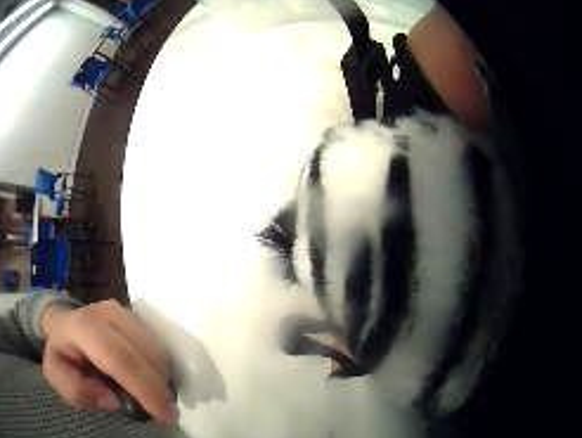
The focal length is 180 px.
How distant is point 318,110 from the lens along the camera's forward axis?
0.380 feet

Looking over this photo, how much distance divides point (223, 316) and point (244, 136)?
130mm

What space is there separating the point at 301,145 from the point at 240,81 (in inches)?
3.33

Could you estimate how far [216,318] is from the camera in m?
0.112

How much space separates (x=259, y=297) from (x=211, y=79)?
0.192 metres

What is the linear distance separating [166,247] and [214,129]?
107mm

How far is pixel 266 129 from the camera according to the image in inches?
4.77

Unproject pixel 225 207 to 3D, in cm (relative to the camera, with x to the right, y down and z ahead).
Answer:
(-4.4, -0.9, 12.2)

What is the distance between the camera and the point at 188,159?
13.2cm

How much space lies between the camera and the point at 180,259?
0.121 meters

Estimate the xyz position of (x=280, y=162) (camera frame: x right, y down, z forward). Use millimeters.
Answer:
(-5, -36, 117)

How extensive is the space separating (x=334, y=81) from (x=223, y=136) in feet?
0.303

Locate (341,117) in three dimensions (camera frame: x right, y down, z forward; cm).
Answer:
(3.6, -6.3, 11.3)

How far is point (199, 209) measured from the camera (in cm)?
12.4

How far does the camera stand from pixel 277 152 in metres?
0.118

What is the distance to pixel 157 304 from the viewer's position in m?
0.115

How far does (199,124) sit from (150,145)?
0.063m

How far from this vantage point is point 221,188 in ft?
0.409
